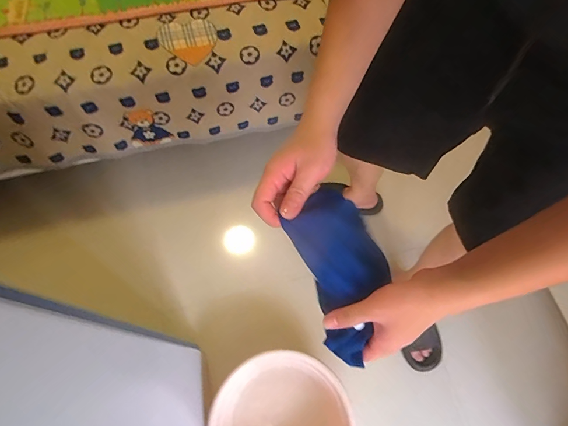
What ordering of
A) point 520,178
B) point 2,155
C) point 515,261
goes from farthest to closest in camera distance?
point 2,155 > point 520,178 > point 515,261

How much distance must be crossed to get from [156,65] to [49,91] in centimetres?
27.4

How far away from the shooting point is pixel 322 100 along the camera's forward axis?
39.2 cm

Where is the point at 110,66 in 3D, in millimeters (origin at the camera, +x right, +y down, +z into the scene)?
(-448, -377, 881)

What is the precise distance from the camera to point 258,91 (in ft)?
3.32

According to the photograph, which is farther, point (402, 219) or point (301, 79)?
point (402, 219)

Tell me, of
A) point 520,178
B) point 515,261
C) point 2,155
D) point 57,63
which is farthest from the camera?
point 2,155

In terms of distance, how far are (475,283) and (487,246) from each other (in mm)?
49

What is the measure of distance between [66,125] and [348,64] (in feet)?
2.88

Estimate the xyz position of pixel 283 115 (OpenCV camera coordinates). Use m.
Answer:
(-0.001, -0.318, 1.119)

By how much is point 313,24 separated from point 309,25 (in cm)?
1.3

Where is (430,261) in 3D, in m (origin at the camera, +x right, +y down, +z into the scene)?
(0.346, 0.115, 0.804)

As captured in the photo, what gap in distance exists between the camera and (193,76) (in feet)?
2.98

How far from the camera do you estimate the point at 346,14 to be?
39.0 centimetres

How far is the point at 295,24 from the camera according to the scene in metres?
0.95

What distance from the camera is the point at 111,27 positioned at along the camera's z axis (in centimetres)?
92.4

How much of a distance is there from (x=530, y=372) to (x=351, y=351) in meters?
0.95

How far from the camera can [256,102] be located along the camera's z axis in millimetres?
1045

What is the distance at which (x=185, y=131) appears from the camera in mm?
1080

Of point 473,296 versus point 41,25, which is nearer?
point 473,296

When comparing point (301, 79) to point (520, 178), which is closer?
point (520, 178)

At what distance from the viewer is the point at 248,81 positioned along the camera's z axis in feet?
3.18

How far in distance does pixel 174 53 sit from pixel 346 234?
0.76 metres
